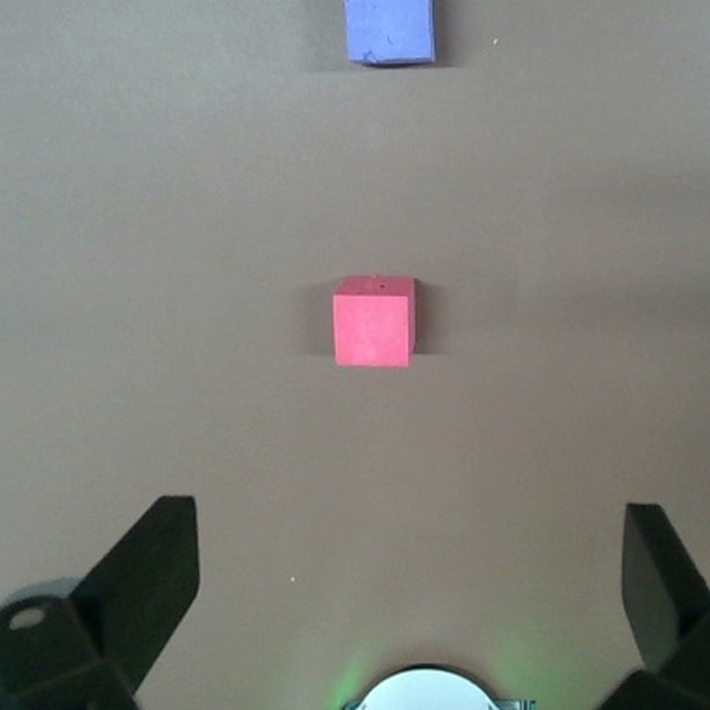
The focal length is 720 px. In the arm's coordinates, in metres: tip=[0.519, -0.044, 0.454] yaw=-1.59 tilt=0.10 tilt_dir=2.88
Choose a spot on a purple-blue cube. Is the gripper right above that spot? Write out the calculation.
Purple-blue cube: pixel (390, 6)
Where the gripper would land: (458, 241)
Error right in the picture ~ -0.043 m
Error up in the picture ~ 0.181 m
Picture right, in the arm's axes = (cos(yaw), sin(yaw)) = (cos(-1.59), sin(-1.59)) = (-0.019, -1.000)
Picture up, in the arm's axes = (-sin(yaw), cos(yaw)) = (1.000, -0.019)
Move = error right * picture right + error up * picture up = -0.043 * (-0.019, -1.000) + 0.181 * (1.000, -0.019) = (0.182, 0.040) m
Target = tip + move = (0.519, -0.044) + (0.182, 0.040) = (0.701, -0.004) m
Length of the move = sqrt(0.182**2 + 0.040**2) = 0.186 m
Lined up (within 0.02 m)? 0.186 >= 0.02, so no
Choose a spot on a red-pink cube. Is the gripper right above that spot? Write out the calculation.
Red-pink cube: pixel (373, 304)
Where the gripper would land: (458, 241)
Error right in the picture ~ -0.066 m
Error up in the picture ~ -0.041 m
Picture right, in the arm's axes = (cos(yaw), sin(yaw)) = (cos(-1.59), sin(-1.59)) = (-0.019, -1.000)
Picture up, in the arm's axes = (-sin(yaw), cos(yaw)) = (1.000, -0.019)
Move = error right * picture right + error up * picture up = -0.066 * (-0.019, -1.000) + (-0.041) * (1.000, -0.019) = (-0.040, 0.067) m
Target = tip + move = (0.519, -0.044) + (-0.040, 0.067) = (0.479, 0.023) m
Length of the move = sqrt((-0.040)**2 + 0.067**2) = 0.078 m
Lined up (within 0.02 m)? 0.078 >= 0.02, so no
